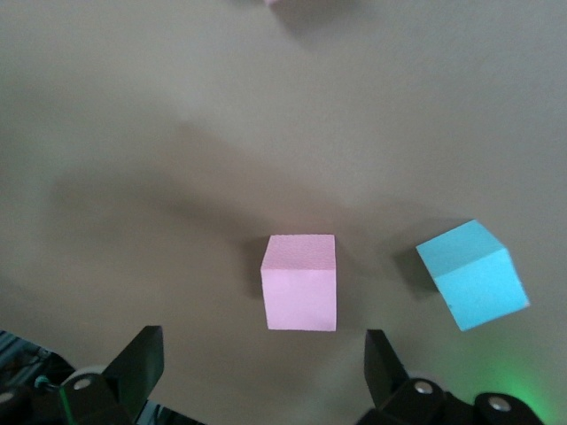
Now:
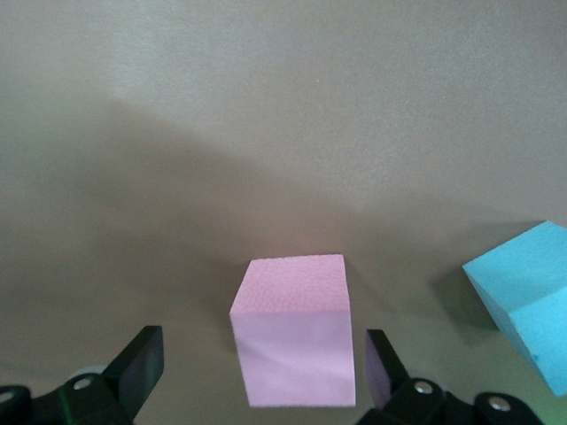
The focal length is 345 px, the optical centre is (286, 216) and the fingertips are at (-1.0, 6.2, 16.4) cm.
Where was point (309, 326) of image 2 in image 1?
[310, 281]
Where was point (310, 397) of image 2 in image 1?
[307, 325]
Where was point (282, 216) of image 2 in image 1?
[293, 206]
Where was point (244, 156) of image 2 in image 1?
[269, 164]
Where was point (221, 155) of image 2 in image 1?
[254, 162]
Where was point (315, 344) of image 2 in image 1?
[313, 293]
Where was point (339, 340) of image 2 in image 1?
[328, 290]
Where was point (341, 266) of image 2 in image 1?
[332, 243]
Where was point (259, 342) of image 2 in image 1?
[277, 289]
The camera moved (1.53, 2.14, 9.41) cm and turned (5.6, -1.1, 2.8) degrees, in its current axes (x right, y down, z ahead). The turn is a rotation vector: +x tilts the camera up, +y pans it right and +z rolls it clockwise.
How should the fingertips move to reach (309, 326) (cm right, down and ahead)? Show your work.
Same point in image 1: (310, 281)
Lens distortion: small
Corrected for the turn = (310, 281) rotated by (-5.6, 1.1, -2.8) degrees = (321, 315)
Disparity in x = 321 - 309 = 12 px
Pixels from centre = 321 - 286 = 35 px
Depth = (focal length * move right - pixels from centre * move ahead) / disparity = (345 * 1.53 - 35 * 9.41) / 12 = (527.85 - 329.35) / 12 = 198.5 / 12 = 16.5 cm
Right of the camera = (x - centre x) * depth / focal length = (309 - 286) * 16.5 / 345 = 1.1 cm
Down from the camera = (y - centre y) * depth / focal length = (326 - 216) * 16.5 / 345 = 5.3 cm
From the fingertips = (right, down, depth) - fingertips = (1.1, 5.3, 16.5) - (-1.0, 6.2, 16.4) = (2.1, -0.9, 0.1) cm
If I closed now, would that point be between the fingertips? maybe
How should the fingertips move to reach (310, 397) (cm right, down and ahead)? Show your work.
Same point in image 1: (307, 325)
Lens distortion: small
Corrected for the turn = (307, 325) rotated by (-5.6, 1.1, -2.8) degrees = (321, 362)
Disparity in y = 362 - 397 = -35 px
Pixels from centre = 362 - 216 = 146 px
Depth = (focal length * move down - pixels from centre * move ahead) / disparity = (345 * 2.14 - 146 * 9.41) / (-35) = (738.3 - 1373.86) / (-35) = -635.56 / (-35) = 18.2 cm
Right of the camera = (x - centre x) * depth / focal length = (310 - 286) * 18.2 / 345 = 1.3 cm
Down from the camera = (y - centre y) * depth / focal length = (397 - 216) * 18.2 / 345 = 9.5 cm
From the fingertips = (right, down, depth) - fingertips = (1.3, 9.5, 18.2) - (-1.0, 6.2, 16.4) = (2.3, 3.3, 1.8) cm
If I closed now, would that point be between the fingertips? no
